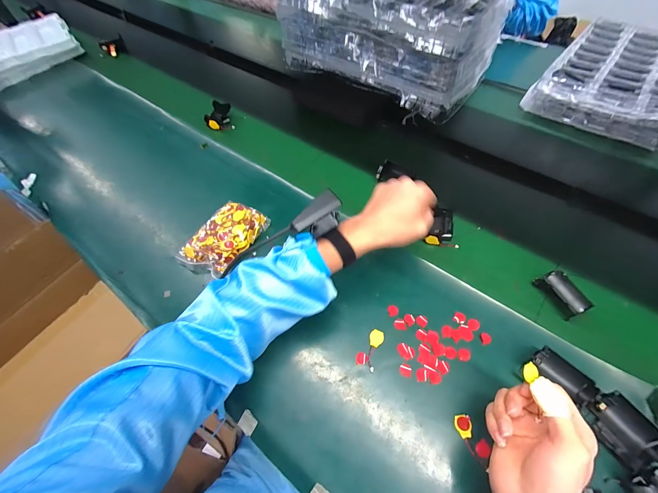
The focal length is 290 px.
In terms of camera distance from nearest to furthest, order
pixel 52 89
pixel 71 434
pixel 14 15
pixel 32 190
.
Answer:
pixel 71 434 < pixel 32 190 < pixel 52 89 < pixel 14 15

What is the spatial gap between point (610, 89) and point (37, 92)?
1.388 metres

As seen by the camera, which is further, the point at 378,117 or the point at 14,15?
the point at 14,15

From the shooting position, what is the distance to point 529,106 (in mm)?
721

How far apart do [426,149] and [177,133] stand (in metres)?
0.575

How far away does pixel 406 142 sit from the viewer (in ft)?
2.264

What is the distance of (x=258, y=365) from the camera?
1.280ft

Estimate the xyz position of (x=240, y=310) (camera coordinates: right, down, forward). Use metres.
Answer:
(-0.098, 0.071, 0.320)

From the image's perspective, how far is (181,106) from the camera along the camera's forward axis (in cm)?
88.8

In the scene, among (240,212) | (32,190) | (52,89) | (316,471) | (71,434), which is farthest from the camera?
(52,89)

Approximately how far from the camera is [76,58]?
2.759 ft

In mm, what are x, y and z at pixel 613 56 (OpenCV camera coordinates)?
(723, -483, 728)

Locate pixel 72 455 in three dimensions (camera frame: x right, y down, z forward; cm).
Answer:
(-17.3, 14.2, 19.5)

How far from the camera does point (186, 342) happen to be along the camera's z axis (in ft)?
0.963

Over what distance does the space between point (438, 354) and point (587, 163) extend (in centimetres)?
65.8

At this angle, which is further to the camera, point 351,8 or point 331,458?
point 351,8

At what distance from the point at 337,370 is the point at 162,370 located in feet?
0.734

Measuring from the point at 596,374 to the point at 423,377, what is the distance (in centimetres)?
22.0

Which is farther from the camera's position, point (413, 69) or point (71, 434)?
point (413, 69)

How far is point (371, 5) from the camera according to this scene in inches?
24.32

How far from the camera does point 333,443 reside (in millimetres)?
358

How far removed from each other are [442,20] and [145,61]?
3.080 ft

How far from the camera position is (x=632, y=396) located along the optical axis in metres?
0.354
